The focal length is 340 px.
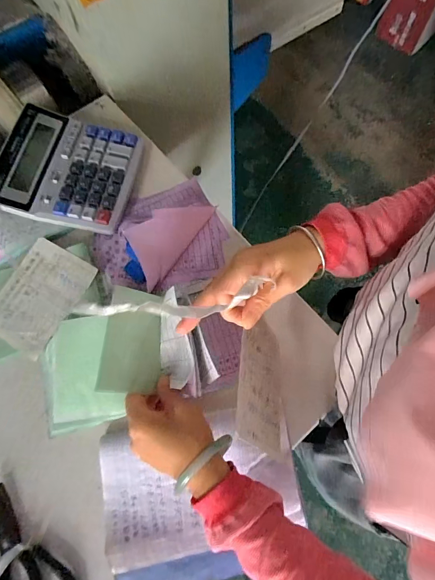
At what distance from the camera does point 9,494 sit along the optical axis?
387 mm

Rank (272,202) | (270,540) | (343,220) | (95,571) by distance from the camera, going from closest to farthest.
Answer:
1. (270,540)
2. (343,220)
3. (95,571)
4. (272,202)

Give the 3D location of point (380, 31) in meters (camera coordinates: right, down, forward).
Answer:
(0.805, -1.267, 1.657)

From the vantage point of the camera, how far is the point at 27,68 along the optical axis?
54.8 centimetres

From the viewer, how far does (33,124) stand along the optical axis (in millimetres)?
495

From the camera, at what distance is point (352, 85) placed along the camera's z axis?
64.34 inches

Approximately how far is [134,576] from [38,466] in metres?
0.15

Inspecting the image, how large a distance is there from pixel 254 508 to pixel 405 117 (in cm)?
187.0

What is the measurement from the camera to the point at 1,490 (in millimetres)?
389

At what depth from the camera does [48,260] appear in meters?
0.46

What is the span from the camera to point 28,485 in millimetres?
388

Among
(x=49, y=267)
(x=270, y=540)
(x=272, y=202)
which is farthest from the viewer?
(x=272, y=202)

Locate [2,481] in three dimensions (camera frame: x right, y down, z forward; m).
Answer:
(-0.231, 0.208, 0.392)

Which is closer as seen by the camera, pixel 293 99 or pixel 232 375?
pixel 232 375

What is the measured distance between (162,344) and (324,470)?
351mm

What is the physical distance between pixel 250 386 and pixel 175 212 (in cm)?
23.2

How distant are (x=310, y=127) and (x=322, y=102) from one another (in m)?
0.15

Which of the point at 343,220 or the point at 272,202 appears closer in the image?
the point at 343,220

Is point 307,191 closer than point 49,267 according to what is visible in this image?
No

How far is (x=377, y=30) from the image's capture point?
1.66m

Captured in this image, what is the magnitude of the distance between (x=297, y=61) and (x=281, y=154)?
0.56m

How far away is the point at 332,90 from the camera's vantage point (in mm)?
1607

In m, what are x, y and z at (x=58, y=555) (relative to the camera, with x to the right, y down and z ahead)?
(-0.161, 0.273, 0.365)
